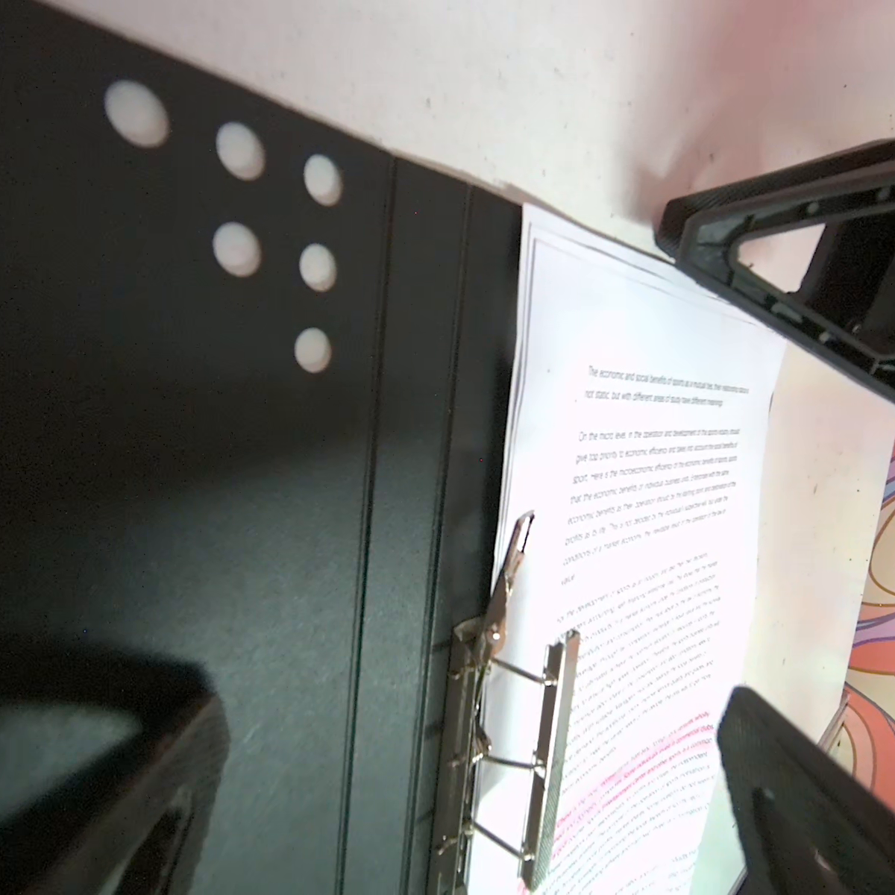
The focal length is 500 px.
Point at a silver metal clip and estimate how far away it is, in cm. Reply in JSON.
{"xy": [466, 750], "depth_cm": 14.0}
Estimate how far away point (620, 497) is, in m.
0.18
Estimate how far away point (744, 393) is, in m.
0.25
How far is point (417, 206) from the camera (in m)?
0.11
